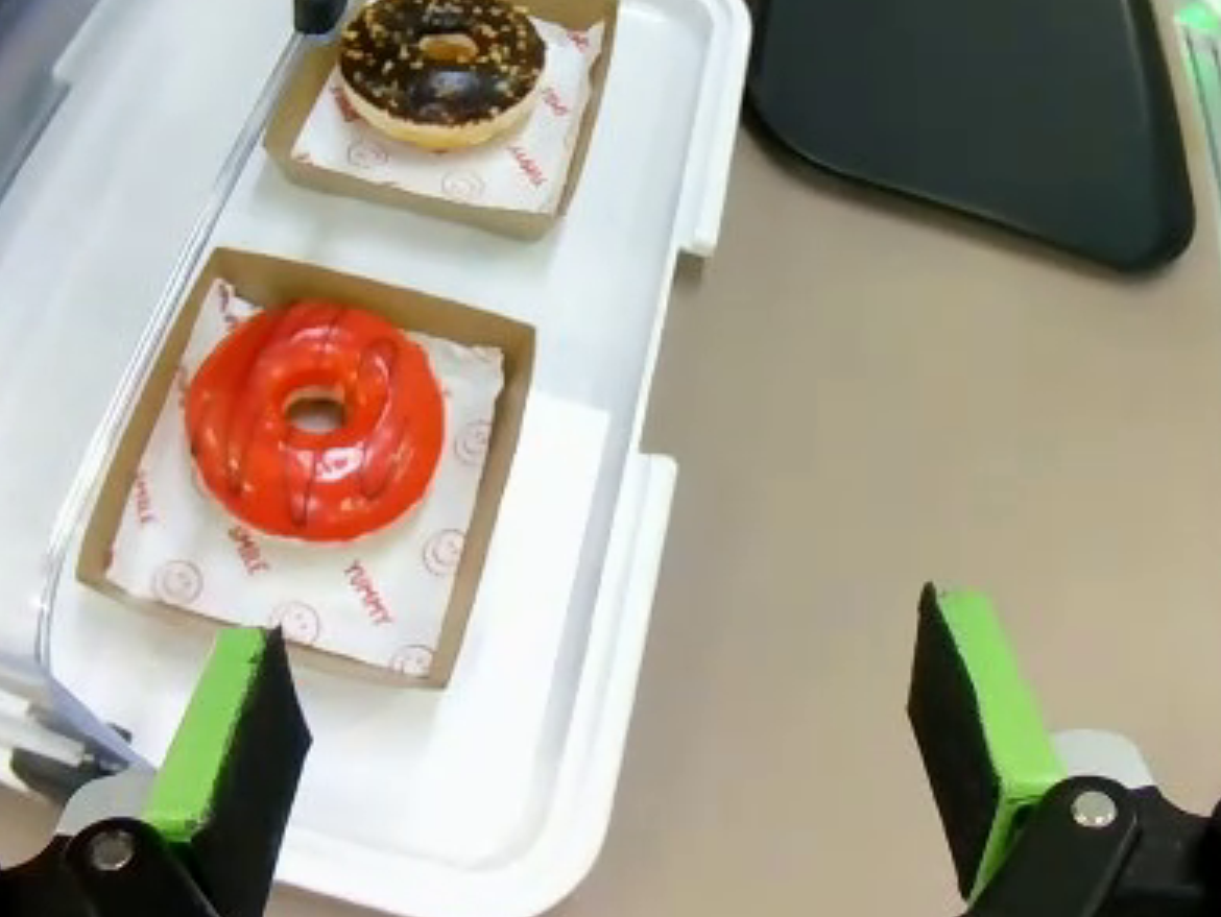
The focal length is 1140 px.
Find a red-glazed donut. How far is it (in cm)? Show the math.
Position in the image: (352, 480)
Edges: (186, 420), (443, 420)
Apparent span = 443 - 186 = 257 px
Physical span ≈ 9.1 cm
Depth = focal length * physical span / apparent span = 1140 * 9.1 / 257 = 40.4 cm
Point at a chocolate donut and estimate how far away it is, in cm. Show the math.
Position in the image: (443, 57)
Edges: (339, 65), (543, 65)
Apparent span = 543 - 339 = 204 px
Physical span ≈ 9.1 cm
Depth = focal length * physical span / apparent span = 1140 * 9.1 / 204 = 50.9 cm
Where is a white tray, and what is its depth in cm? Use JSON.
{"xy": [458, 802], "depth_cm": 35.4}
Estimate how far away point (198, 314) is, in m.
0.419
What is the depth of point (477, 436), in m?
0.425
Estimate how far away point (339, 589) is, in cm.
39.1
